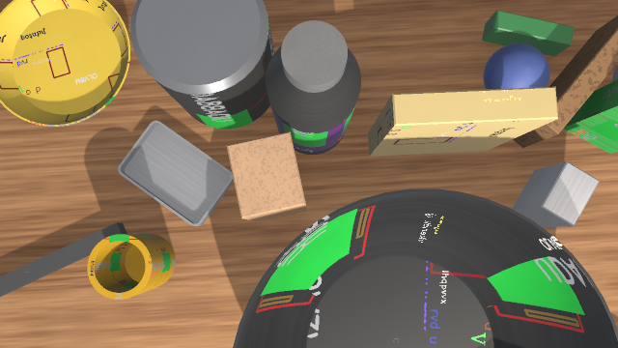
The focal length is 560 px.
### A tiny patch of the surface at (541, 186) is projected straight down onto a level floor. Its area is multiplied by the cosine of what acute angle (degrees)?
90°

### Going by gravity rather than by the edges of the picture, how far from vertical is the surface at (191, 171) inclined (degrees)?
90°

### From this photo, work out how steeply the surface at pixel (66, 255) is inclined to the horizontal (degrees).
0°

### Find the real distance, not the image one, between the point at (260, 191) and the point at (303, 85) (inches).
3 inches

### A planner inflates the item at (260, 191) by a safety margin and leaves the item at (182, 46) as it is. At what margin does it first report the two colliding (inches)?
1 inch

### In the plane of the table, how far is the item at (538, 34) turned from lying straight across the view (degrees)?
13°

